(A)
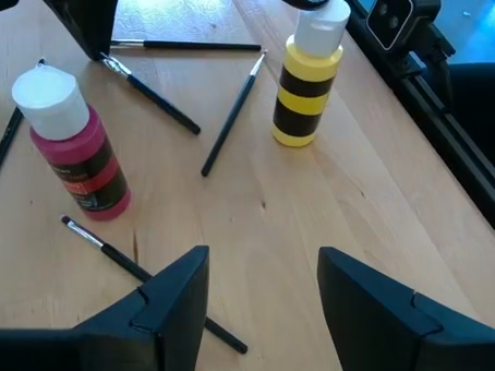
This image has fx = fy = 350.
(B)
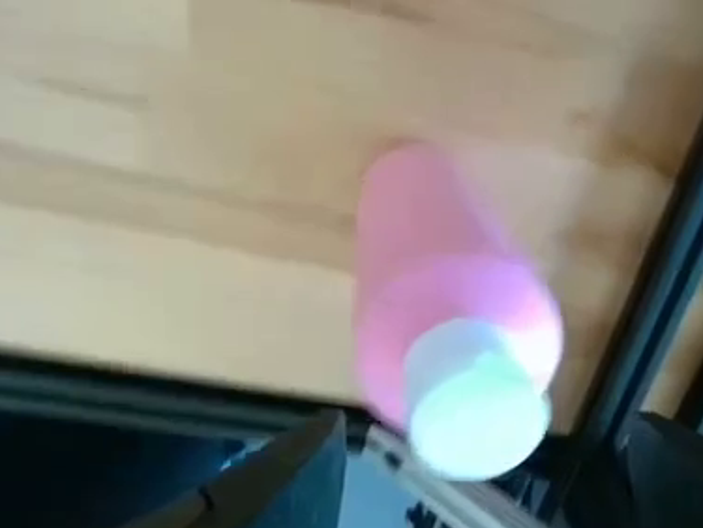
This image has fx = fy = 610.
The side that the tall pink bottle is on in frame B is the right.
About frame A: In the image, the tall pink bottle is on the left.
